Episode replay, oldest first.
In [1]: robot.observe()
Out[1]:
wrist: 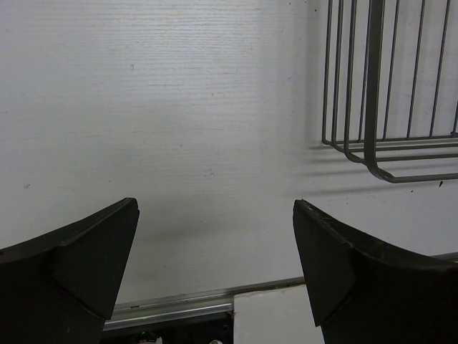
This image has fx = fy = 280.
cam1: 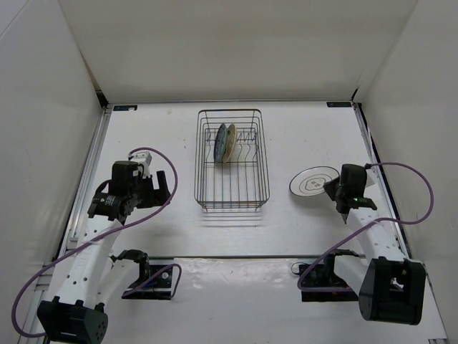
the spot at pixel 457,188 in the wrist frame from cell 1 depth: 359 millimetres
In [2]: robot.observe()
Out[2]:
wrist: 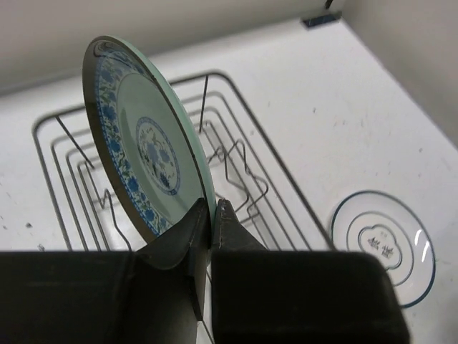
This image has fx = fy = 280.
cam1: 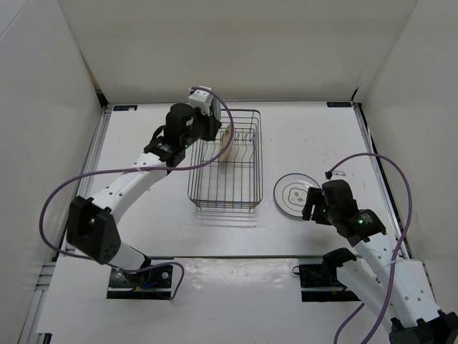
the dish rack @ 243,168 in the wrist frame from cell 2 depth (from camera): 462 millimetres
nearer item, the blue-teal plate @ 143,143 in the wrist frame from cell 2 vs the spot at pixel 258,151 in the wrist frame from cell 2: The blue-teal plate @ 143,143 in the wrist frame from cell 2
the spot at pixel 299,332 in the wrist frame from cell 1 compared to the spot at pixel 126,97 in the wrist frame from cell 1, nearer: The spot at pixel 126,97 in the wrist frame from cell 1
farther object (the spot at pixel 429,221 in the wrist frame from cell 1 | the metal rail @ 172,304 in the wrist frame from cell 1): The spot at pixel 429,221 in the wrist frame from cell 1
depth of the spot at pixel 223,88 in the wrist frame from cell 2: 520 millimetres
